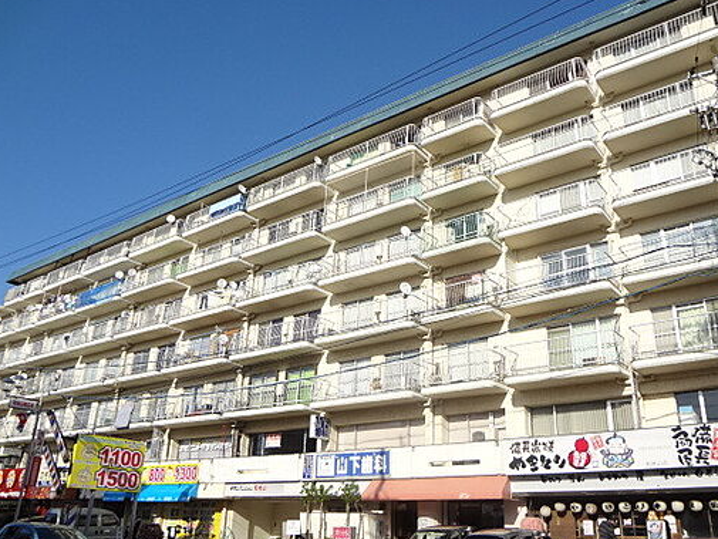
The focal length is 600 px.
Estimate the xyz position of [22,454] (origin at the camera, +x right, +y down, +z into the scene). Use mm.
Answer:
(-26343, 14480, 48272)

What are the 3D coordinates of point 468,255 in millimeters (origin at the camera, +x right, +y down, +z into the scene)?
(5058, -655, 27641)

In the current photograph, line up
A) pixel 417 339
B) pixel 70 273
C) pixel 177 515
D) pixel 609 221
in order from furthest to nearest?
pixel 70 273, pixel 177 515, pixel 417 339, pixel 609 221

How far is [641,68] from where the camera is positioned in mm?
24521

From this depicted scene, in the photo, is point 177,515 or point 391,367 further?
point 177,515

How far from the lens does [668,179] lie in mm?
23290

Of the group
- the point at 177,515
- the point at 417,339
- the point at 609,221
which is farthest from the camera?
the point at 177,515

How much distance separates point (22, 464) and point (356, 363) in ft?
107

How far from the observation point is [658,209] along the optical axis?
2325 cm

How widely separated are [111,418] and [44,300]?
18337 mm

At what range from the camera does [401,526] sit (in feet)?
86.5

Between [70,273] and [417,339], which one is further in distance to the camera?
[70,273]

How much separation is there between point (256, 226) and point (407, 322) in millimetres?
14979

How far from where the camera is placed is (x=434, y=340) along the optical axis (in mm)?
28119

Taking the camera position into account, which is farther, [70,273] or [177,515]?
[70,273]

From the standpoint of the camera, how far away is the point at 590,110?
26539 mm

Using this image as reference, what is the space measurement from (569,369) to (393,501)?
9544 mm

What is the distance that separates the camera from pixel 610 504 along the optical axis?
20.3 metres

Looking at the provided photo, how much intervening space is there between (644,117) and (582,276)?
22.8 feet

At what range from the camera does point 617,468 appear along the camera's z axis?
19.6 metres

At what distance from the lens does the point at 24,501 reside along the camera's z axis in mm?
42638

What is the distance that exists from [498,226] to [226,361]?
17.5 metres

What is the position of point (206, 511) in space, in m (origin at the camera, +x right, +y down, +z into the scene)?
(-8.43, 13.43, 33.76)
